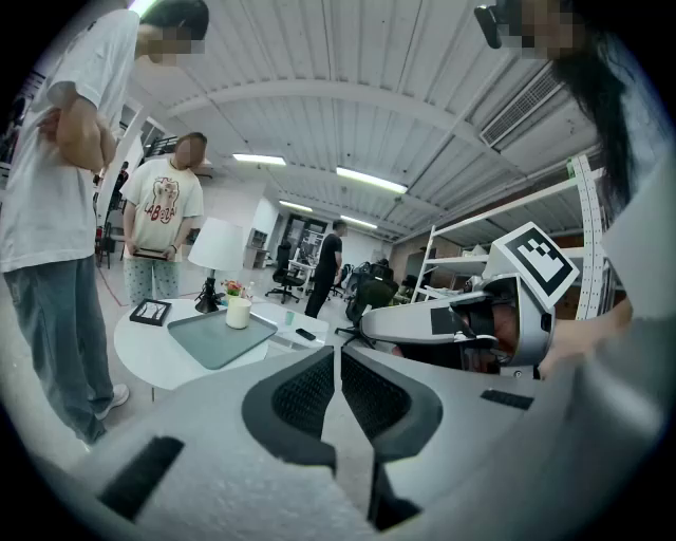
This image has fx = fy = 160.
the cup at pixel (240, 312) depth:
49 cm.
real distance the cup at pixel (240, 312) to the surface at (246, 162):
431 cm.
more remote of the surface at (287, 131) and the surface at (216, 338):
The surface at (287, 131).
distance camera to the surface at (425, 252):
275 cm.
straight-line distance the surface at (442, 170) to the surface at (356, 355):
298 cm.
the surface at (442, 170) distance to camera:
202 cm.
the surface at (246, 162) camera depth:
318 cm.
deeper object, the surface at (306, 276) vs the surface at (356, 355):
The surface at (306, 276).
